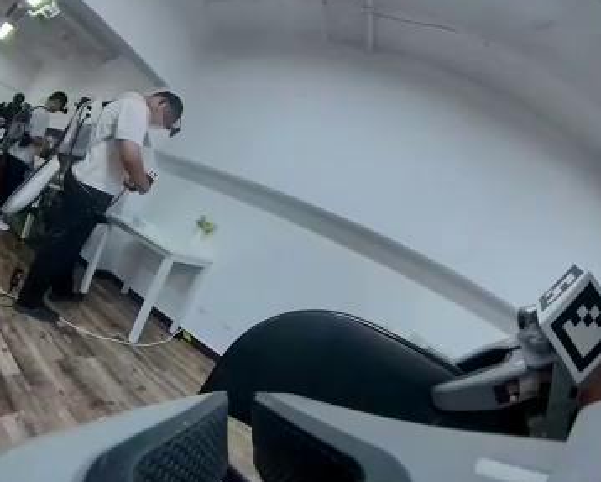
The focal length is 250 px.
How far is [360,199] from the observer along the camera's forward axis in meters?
1.926

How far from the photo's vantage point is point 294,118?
212.3 centimetres

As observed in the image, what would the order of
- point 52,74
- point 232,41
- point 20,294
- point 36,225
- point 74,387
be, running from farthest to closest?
point 52,74
point 232,41
point 36,225
point 20,294
point 74,387

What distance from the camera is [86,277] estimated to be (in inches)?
65.27

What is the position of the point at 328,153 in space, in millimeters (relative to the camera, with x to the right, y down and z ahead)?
(230, -689, 2025)

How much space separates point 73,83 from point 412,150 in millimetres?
5485

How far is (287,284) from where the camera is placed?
1.977 meters

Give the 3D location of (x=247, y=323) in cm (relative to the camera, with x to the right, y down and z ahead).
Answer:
(-41.4, 66.9, 195.5)

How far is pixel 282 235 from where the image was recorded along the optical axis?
2.059 metres

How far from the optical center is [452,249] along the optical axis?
1.784 metres

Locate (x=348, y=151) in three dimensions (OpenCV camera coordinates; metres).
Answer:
(0.384, -0.692, 2.002)

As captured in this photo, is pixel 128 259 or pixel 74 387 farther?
pixel 128 259

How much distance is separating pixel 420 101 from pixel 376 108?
0.377 meters

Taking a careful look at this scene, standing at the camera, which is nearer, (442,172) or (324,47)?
(442,172)

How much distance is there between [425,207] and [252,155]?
1.415 m

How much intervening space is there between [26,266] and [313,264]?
8.225ft

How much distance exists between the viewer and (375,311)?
185.3 centimetres

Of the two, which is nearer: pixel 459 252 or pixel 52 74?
pixel 459 252

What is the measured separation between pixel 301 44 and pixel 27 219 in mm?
3351

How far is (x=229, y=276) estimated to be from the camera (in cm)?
205.8

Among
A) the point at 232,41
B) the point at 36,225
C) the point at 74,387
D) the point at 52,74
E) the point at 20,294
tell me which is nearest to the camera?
the point at 74,387

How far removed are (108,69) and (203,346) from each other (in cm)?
444.1

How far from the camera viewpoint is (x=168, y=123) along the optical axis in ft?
5.056
